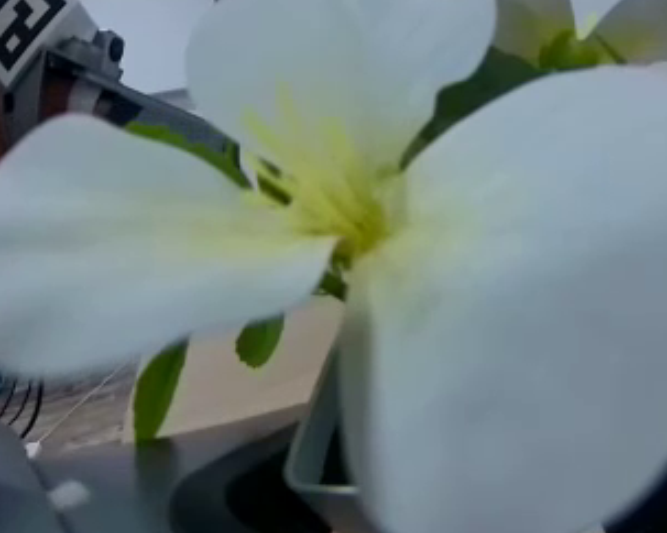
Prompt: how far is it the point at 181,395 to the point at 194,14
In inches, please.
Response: Somewhere around 107.8in.

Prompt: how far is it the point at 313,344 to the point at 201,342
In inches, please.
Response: Somewhere around 6.0in.

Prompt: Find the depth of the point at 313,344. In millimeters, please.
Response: Its depth is about 381mm.

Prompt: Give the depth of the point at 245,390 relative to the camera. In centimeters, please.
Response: That's 33.2cm.

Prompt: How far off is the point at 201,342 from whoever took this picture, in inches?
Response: It's about 17.1in away.

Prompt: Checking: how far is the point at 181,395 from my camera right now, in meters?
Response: 0.344m.

